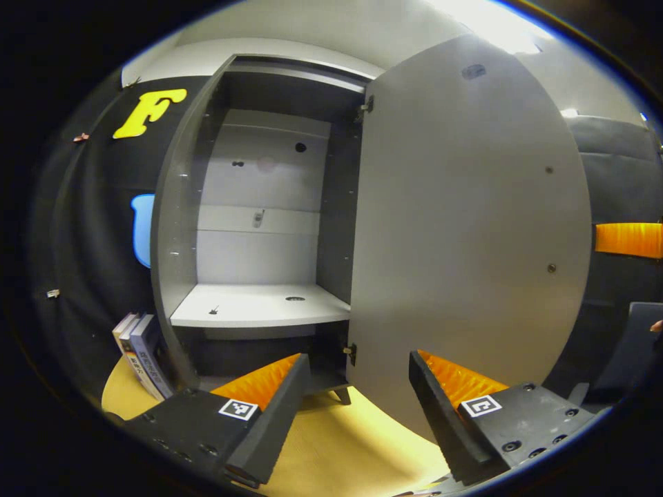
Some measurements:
### Locate a grey cabinet and estimate the distance from the camera (inches).
x=181, y=207, 14.1 in

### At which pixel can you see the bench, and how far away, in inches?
not in frame

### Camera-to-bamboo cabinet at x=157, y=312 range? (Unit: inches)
can't see any bamboo cabinet

### Let me know the depth of the spot at x=519, y=152. (Unit: inches)
5.3 in

